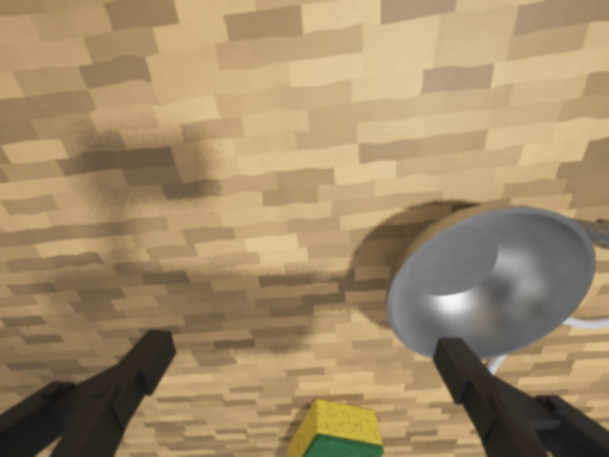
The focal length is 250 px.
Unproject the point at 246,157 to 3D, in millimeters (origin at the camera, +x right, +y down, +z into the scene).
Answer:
(-34, -41, 144)

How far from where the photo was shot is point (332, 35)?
0.118m

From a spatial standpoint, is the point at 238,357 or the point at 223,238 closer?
the point at 223,238

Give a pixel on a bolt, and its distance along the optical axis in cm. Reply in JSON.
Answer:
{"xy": [596, 232], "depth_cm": 14.7}

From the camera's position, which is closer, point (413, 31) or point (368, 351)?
point (413, 31)

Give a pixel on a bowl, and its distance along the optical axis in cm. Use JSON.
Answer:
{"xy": [489, 279], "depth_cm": 17.4}

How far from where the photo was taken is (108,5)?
0.114 metres

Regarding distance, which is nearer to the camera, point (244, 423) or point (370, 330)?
point (370, 330)

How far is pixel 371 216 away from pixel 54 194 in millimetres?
202

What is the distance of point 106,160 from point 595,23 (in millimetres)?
261

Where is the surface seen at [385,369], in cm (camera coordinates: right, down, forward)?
(7.5, 12.9, 22.6)

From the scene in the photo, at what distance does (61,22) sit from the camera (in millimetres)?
117

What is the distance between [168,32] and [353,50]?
3.54 inches

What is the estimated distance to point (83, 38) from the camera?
0.394 ft

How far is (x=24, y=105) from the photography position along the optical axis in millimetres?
133

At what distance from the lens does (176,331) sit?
0.208m

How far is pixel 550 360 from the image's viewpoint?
0.218 meters

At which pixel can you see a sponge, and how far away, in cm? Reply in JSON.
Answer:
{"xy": [337, 432], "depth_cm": 22.4}

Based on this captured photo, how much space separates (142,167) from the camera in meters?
0.147

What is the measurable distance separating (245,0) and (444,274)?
0.196m
